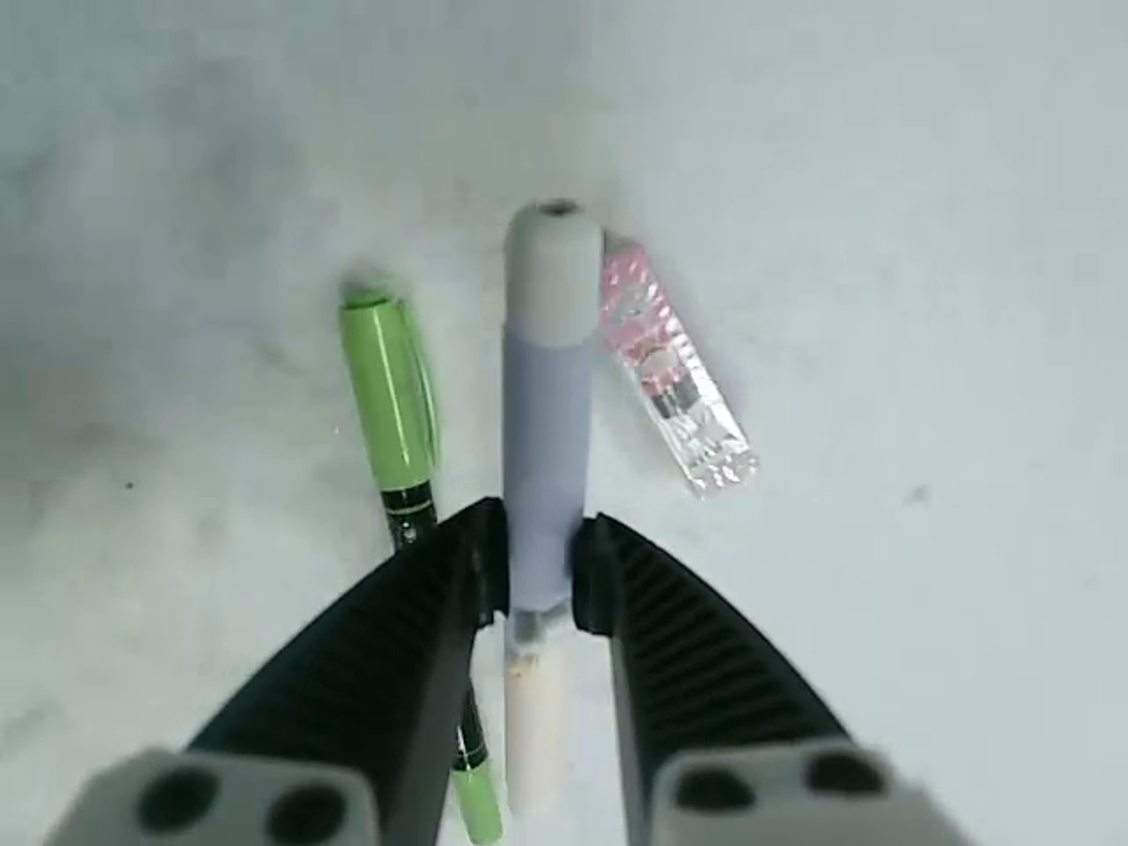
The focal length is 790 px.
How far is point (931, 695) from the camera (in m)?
0.23
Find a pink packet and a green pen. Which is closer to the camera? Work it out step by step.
Pink packet: at (644, 335), depth ~ 17.9 cm
Green pen: at (378, 326), depth ~ 15.9 cm
Compare the depths: 15.9 < 17.9
Closer: green pen
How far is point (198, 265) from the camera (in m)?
0.16
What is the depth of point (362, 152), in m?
0.16
